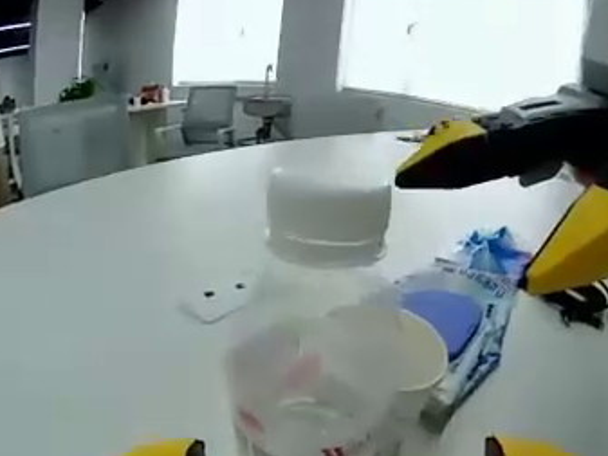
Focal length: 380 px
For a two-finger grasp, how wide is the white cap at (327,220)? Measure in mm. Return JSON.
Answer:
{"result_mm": 21}
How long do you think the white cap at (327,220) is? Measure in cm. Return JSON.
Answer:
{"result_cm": 3.0}
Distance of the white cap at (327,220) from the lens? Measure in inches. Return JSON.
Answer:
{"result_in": 3.4}
